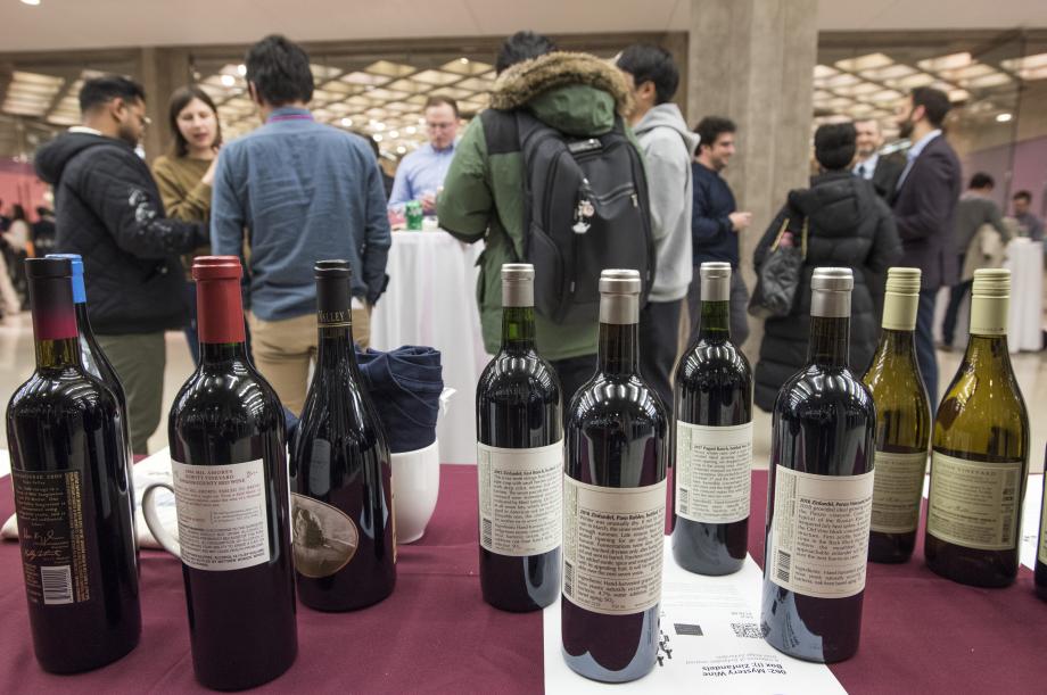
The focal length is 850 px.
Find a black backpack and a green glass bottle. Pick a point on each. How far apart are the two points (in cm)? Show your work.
Black backpack: at (576, 209), depth ≈ 156.7 cm
Green glass bottle: at (979, 453), depth ≈ 83.8 cm
Gap across the image ≈ 50.4 cm
Depth gap = 156.7 - 83.8 = 72.9 cm
Straight-line distance = sqrt(gap across the image^2 + depth gap^2) = sqrt(50.4^2 + 72.9^2) = 88.6 cm
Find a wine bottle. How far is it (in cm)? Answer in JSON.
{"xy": [616, 503], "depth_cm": 63.1}
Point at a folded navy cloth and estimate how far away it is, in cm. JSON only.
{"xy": [404, 392], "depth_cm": 83.4}
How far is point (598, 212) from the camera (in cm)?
158.0
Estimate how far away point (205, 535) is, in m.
0.633
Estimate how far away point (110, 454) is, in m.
0.672
